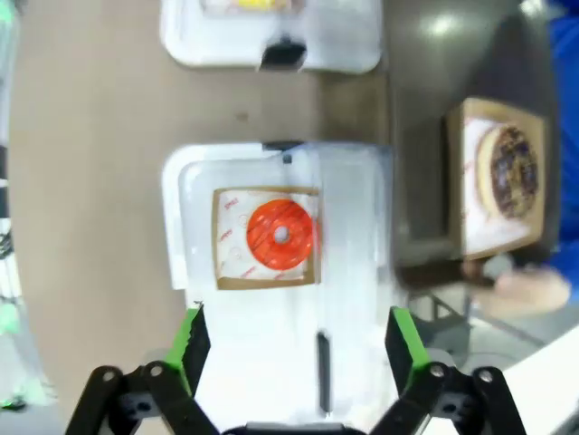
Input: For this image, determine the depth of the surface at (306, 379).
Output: approximately 48.6 centimetres
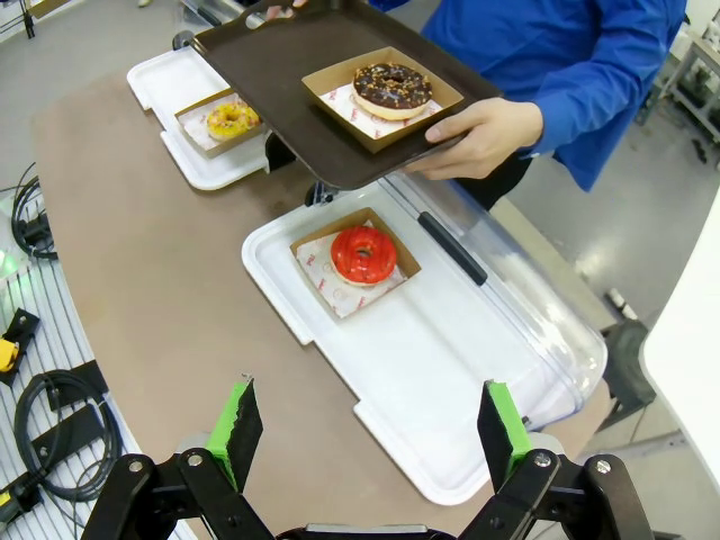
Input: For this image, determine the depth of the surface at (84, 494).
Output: approximately 48.7 centimetres
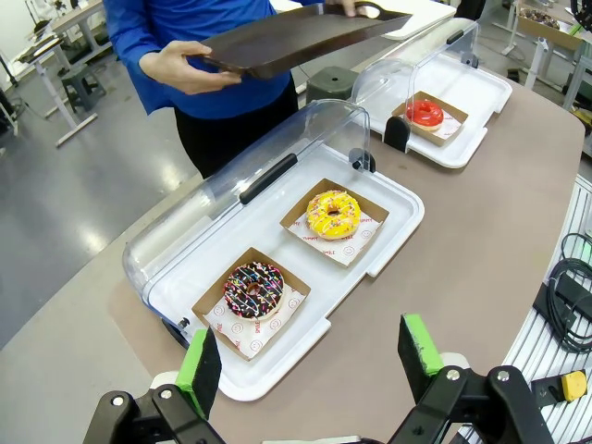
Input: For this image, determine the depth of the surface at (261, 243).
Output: approximately 58.1 centimetres
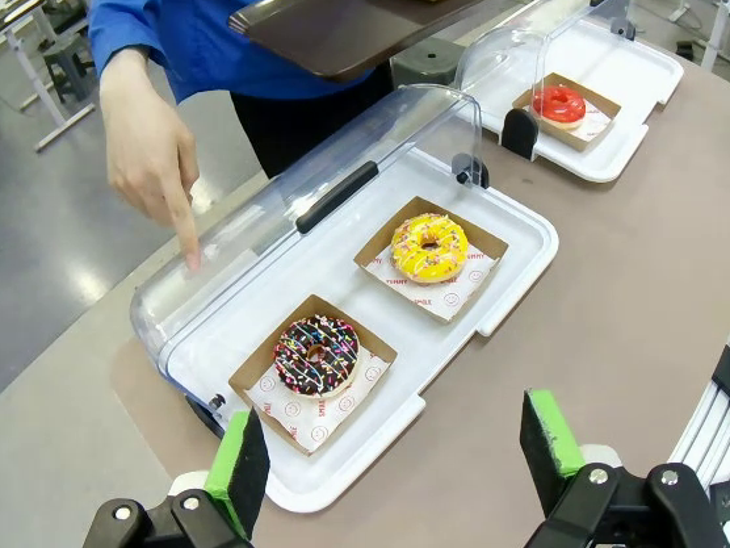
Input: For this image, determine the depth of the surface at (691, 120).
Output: approximately 68.6 centimetres
